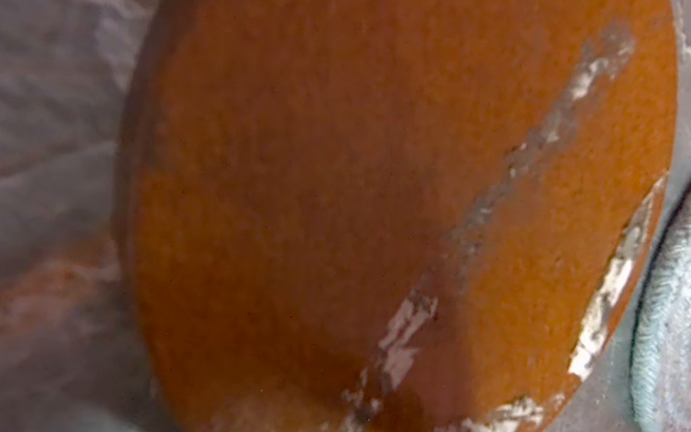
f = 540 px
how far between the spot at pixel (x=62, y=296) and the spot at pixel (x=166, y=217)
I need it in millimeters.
Approx. 18 mm

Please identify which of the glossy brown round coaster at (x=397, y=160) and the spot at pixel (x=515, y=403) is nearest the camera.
The glossy brown round coaster at (x=397, y=160)

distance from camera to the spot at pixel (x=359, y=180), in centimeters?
Approx. 7.6 cm

